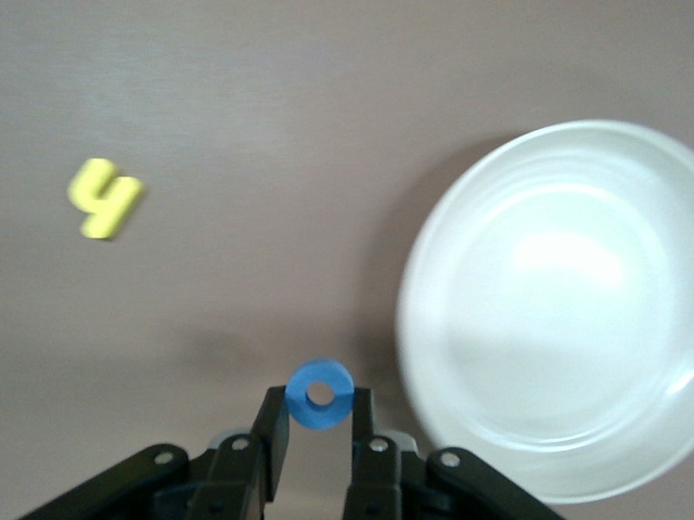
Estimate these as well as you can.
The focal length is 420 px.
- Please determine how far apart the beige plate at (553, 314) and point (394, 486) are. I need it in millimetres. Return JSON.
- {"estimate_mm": 173}
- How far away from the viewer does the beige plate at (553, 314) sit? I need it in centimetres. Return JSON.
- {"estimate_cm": 23.2}
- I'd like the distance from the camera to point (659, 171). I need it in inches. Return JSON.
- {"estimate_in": 8.7}
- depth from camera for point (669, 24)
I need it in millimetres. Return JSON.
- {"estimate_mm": 236}
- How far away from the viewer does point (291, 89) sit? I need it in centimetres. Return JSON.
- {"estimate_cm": 21.1}
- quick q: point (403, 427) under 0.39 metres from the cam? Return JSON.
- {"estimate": true}
